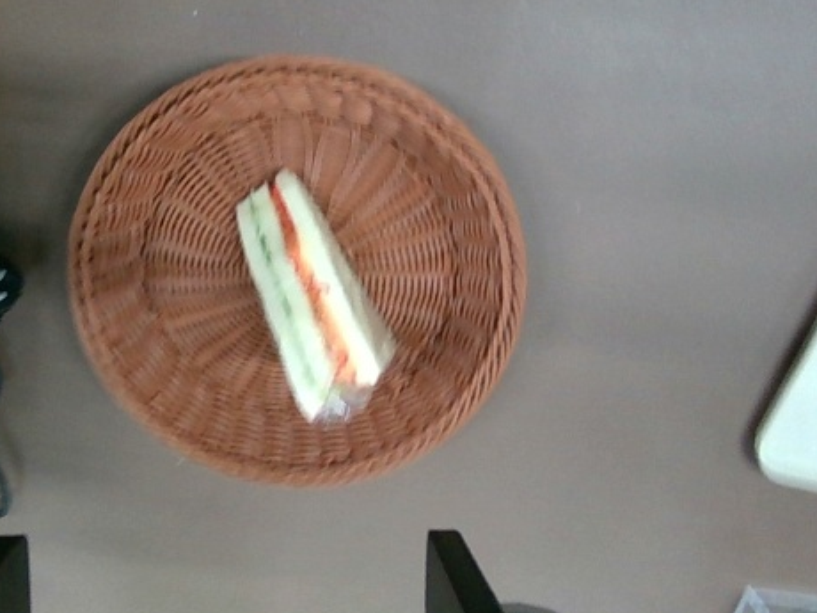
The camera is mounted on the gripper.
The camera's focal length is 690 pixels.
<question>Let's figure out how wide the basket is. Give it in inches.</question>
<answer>11.5</answer>
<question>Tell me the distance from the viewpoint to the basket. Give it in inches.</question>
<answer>17.8</answer>
